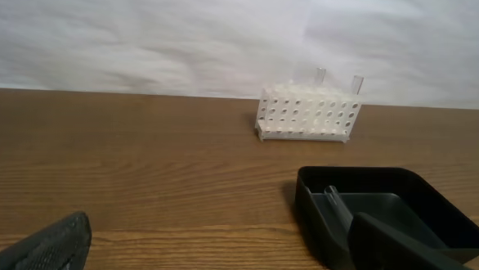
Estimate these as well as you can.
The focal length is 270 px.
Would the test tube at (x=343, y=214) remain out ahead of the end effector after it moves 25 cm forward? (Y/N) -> N
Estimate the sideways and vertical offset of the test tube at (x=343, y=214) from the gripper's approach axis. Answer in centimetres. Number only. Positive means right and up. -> [15.8, -17.5]
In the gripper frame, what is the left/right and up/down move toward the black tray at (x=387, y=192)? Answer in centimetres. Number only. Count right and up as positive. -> [24.6, -18.1]
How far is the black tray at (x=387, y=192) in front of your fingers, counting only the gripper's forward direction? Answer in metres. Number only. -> 0.245
